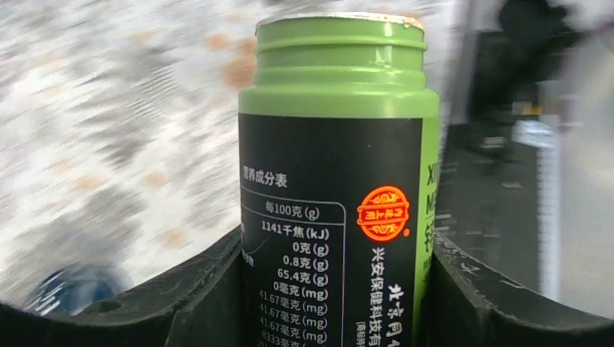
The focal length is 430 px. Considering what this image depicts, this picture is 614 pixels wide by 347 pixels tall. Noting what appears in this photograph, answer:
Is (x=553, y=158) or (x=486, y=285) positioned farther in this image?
(x=553, y=158)

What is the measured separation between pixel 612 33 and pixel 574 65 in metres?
0.106

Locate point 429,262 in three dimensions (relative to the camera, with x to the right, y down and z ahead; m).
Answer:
(0.031, 0.022, 0.106)

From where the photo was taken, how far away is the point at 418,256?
3.87 inches

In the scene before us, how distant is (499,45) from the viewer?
0.460 metres

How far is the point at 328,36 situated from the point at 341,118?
1.7 cm

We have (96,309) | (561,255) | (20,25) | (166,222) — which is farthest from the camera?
(20,25)

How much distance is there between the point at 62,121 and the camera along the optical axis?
0.436m

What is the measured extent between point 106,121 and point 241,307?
0.384 m

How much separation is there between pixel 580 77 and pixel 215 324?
2.132 ft

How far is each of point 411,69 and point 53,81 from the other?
46.1 cm

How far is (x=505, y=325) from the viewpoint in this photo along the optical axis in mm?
62

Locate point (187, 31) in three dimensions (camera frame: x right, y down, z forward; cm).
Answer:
(-13.7, -16.4, 50.9)

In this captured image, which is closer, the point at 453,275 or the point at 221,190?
the point at 453,275

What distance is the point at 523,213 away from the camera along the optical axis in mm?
456

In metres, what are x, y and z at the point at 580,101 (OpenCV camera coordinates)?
(0.370, -0.097, 0.550)

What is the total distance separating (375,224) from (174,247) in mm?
337

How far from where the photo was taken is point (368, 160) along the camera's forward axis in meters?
0.087

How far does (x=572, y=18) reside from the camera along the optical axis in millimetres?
380

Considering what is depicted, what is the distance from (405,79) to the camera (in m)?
0.091

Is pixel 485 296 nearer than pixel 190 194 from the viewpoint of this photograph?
Yes

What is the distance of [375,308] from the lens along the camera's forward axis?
0.307 feet

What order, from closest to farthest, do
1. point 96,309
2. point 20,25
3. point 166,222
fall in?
point 96,309 → point 166,222 → point 20,25
